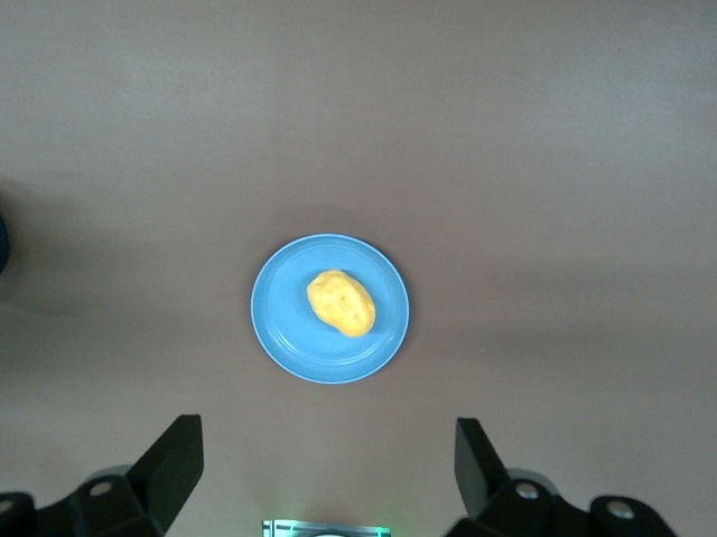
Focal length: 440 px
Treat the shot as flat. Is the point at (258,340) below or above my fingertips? Above
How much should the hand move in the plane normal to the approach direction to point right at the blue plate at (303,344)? 2.4 inches to the left; 3.3 inches down
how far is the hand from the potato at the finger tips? 13.3 inches
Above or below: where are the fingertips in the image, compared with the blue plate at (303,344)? Below
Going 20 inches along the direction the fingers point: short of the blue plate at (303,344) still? No
